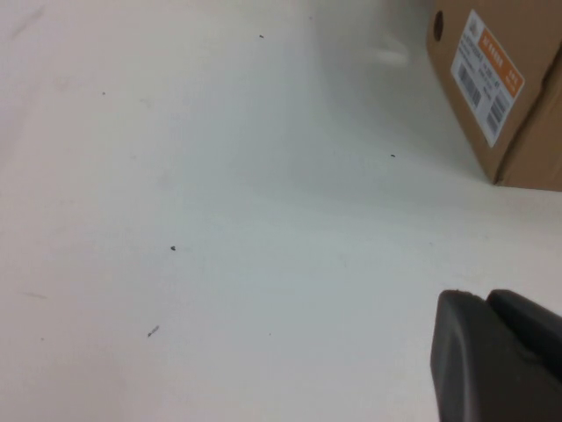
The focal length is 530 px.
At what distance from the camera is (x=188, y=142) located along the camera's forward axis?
0.344 metres

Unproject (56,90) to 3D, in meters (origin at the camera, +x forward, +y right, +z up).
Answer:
(0.369, -0.152, 0.091)

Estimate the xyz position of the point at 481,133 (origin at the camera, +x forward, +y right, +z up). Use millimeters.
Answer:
(363, 138, 61)

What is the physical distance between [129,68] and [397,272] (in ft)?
0.837

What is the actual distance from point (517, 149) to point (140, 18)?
32.7 cm

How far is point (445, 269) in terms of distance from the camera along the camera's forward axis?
0.290m

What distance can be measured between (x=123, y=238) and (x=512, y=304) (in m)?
0.214

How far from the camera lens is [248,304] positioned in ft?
0.841

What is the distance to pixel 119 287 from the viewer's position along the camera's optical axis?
255 millimetres

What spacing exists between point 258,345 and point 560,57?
21.8 centimetres

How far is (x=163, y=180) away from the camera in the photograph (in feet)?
1.030

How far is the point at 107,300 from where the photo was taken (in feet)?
0.815

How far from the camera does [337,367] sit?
0.237m

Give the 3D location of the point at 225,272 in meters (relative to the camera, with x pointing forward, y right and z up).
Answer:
(0.269, -0.027, -0.025)

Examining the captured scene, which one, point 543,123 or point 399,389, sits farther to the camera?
point 543,123

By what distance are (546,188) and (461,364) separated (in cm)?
31.0

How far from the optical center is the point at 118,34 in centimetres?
43.7

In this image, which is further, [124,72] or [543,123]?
[124,72]

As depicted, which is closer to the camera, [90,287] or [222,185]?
[90,287]

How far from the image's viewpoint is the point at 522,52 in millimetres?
314

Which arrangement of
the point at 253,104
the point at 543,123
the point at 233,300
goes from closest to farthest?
the point at 233,300
the point at 543,123
the point at 253,104

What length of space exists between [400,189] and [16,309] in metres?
0.225

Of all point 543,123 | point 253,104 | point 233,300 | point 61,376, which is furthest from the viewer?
point 253,104
